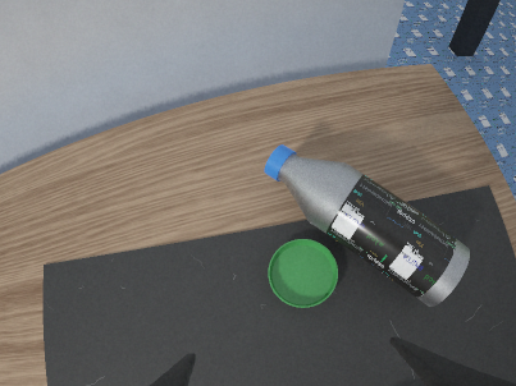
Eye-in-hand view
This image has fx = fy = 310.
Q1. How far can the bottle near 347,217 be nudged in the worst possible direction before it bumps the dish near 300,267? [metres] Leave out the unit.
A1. 0.010

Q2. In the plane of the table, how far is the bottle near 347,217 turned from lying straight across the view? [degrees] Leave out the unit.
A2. 38

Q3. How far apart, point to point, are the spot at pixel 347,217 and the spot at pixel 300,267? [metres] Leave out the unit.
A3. 0.064

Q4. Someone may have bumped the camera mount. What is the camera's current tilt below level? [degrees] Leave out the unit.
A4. 63

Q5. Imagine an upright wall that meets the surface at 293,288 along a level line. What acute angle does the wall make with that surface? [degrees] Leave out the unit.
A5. 90

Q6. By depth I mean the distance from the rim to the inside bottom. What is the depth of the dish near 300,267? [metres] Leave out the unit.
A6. 0.008

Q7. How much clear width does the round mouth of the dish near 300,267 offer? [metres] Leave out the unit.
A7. 0.055

